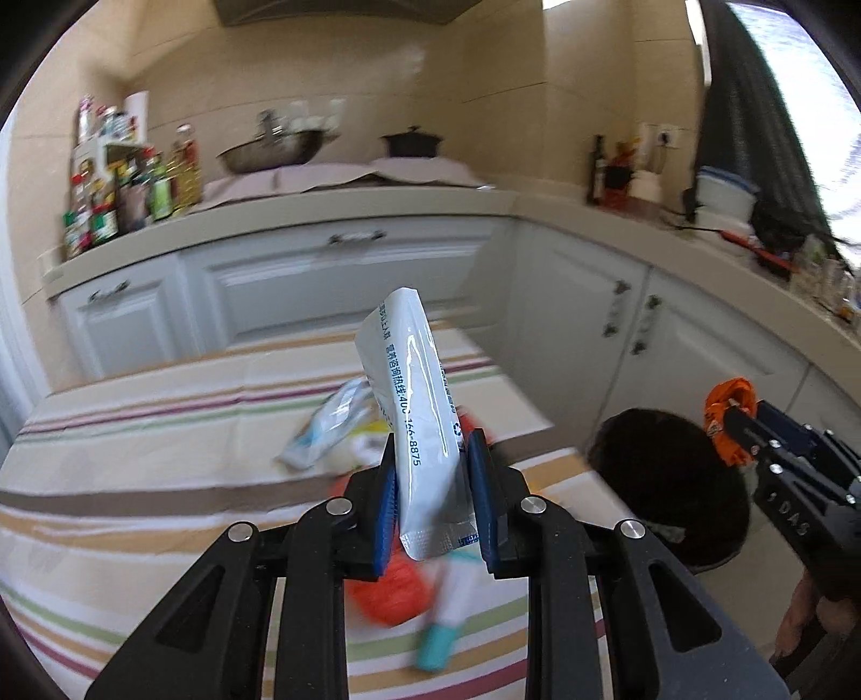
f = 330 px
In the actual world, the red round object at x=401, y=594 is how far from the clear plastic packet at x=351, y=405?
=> 0.177 metres
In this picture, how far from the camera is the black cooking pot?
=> 0.807 metres
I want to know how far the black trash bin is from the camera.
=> 0.420 metres
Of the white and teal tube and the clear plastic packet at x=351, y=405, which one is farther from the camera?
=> the clear plastic packet
